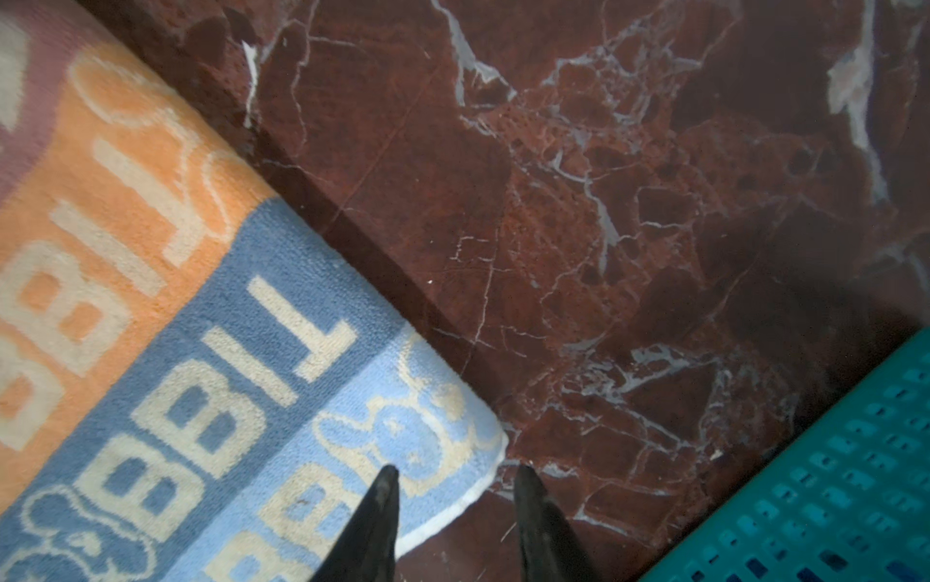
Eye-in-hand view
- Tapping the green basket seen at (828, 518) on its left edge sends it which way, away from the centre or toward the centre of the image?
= away from the centre
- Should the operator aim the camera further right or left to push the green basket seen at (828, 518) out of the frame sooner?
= left
